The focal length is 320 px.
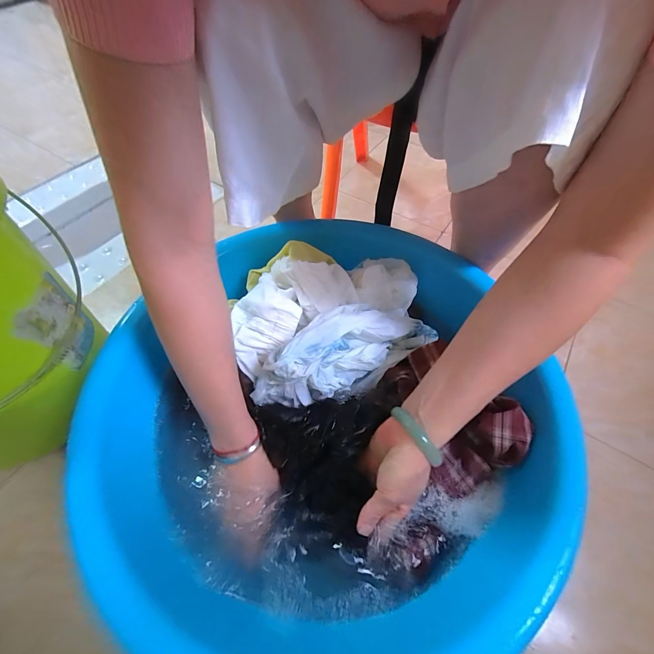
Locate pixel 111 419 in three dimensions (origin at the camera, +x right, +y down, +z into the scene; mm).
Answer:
(-222, 95, 329)

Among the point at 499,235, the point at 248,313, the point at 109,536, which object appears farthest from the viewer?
the point at 248,313

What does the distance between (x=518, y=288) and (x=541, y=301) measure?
24 mm

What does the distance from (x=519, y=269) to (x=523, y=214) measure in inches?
2.15

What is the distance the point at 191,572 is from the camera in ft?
0.980

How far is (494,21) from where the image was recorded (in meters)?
0.199

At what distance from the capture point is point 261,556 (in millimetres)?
315

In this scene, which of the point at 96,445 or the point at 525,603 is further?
the point at 96,445

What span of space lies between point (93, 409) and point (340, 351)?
0.863 ft

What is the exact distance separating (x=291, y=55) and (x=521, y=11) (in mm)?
145

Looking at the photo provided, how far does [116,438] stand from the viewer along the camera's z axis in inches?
12.95

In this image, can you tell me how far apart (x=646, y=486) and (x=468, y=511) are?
0.308 m

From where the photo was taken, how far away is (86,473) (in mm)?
290

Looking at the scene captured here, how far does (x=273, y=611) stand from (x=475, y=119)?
45.2 centimetres

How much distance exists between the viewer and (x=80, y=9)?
180mm

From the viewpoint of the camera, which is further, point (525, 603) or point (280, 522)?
point (280, 522)

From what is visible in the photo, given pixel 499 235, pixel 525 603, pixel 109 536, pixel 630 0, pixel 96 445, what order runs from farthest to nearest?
1. pixel 499 235
2. pixel 96 445
3. pixel 109 536
4. pixel 525 603
5. pixel 630 0

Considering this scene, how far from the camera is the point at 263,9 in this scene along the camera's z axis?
20.8 centimetres

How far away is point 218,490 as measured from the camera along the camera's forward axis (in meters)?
0.346

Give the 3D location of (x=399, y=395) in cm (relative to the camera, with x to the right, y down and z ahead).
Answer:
(8.8, 8.3, 38.9)

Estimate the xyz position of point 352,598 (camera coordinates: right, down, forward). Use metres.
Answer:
(0.024, 0.257, 0.302)

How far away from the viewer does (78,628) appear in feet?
1.170
